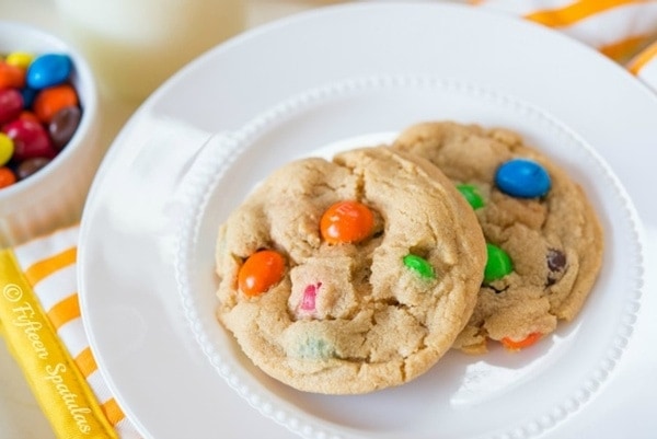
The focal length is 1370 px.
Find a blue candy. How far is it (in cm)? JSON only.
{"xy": [522, 178], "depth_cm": 38.2}
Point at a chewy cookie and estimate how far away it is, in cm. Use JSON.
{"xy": [350, 272], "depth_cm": 35.6}
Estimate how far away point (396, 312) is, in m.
0.352
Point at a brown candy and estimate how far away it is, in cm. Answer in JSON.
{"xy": [64, 126], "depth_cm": 41.2}
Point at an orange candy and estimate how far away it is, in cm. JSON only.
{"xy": [346, 222], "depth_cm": 36.0}
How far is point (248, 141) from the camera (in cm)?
41.3
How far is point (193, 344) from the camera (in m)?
0.367
